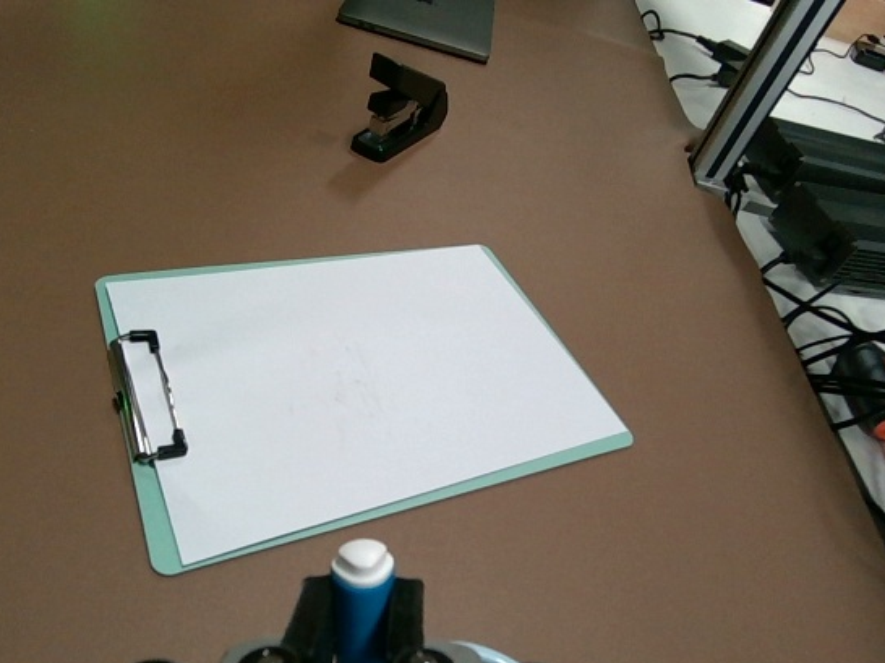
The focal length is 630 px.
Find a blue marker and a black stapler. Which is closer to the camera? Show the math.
Blue marker: at (362, 568), depth ≈ 14.9 cm
Black stapler: at (409, 112), depth ≈ 62.8 cm
Depths: 14.9 < 62.8
Closer to the camera: blue marker
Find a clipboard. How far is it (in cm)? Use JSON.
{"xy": [362, 388], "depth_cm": 40.1}
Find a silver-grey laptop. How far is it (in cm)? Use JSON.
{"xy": [444, 25], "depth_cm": 87.5}
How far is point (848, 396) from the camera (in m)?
0.515
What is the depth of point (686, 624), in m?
0.341
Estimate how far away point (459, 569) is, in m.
0.332
